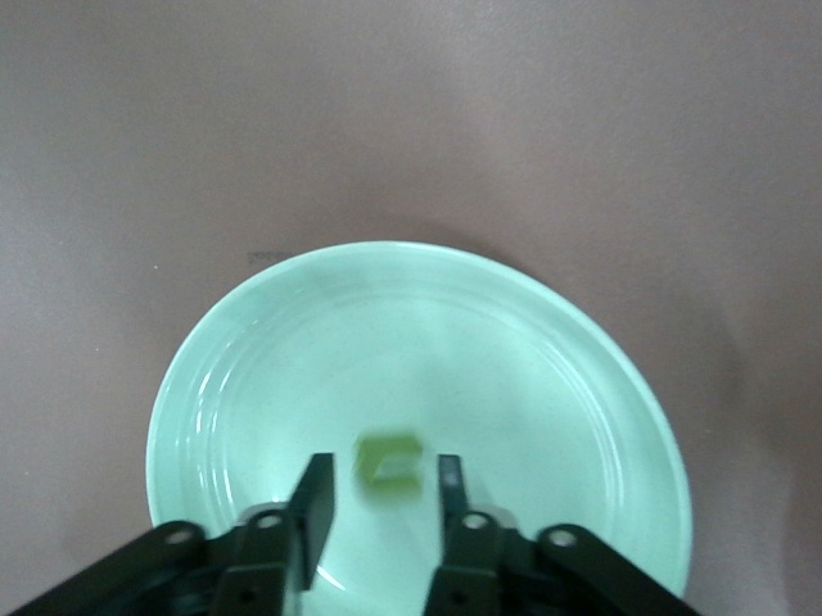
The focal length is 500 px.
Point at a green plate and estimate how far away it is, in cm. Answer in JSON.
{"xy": [432, 343], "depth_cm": 18.4}
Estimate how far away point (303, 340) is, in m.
0.193
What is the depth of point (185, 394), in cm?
19.1
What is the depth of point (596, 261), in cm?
17.4
